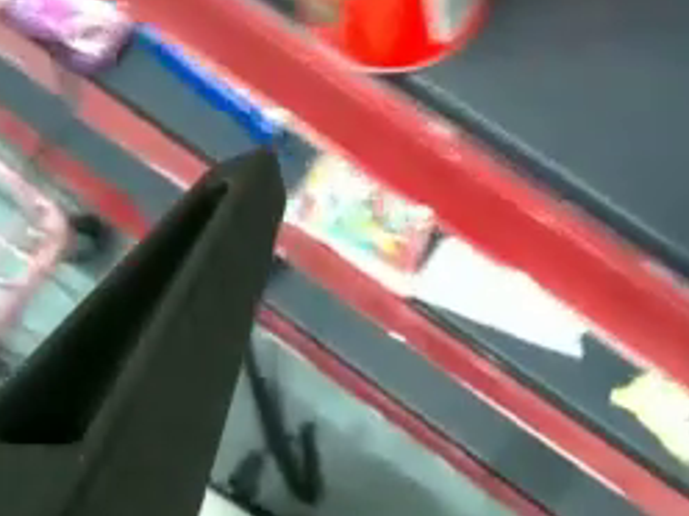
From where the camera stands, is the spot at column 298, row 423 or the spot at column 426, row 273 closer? spot at column 426, row 273
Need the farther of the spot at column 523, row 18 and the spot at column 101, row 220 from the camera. spot at column 101, row 220
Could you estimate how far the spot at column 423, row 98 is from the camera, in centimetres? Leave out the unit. 32.6
